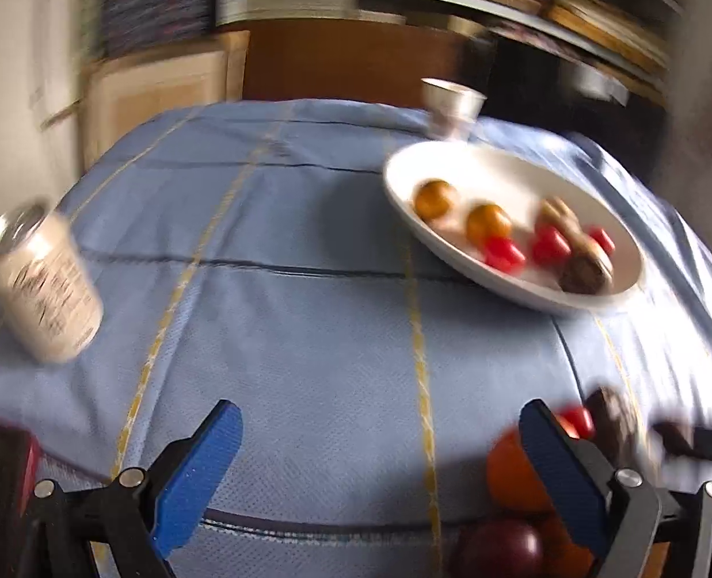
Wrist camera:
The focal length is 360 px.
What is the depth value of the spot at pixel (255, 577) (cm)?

About 10.9 cm

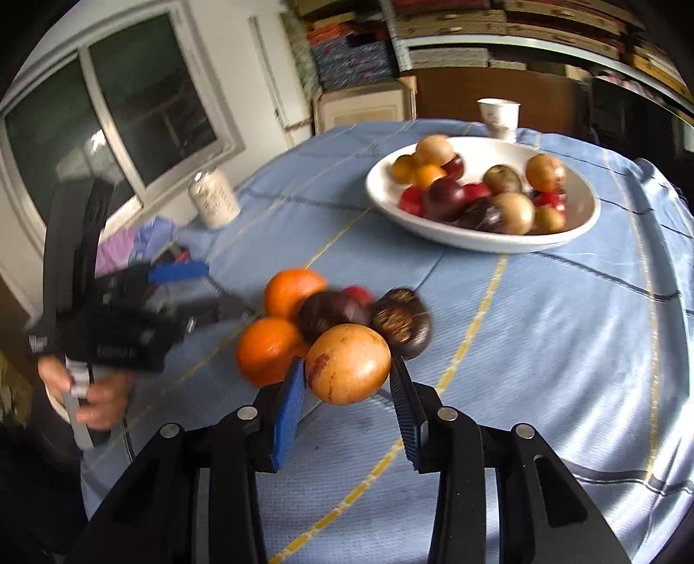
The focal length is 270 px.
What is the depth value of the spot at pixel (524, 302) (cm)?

About 16.2 cm

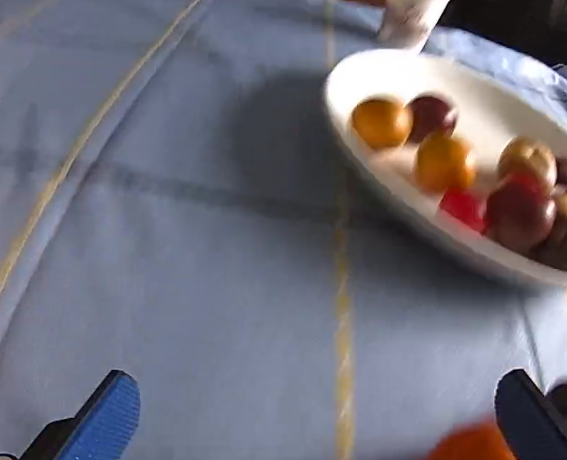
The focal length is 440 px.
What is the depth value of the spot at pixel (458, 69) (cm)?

About 36.7 cm

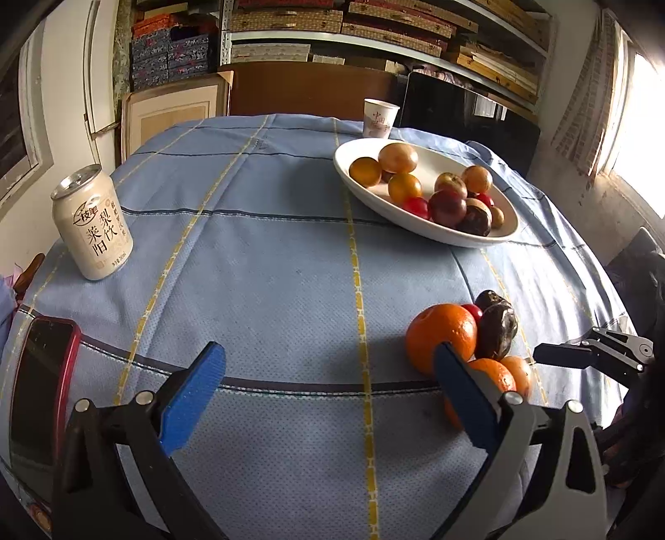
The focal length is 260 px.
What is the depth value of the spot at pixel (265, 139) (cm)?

About 40.3 cm

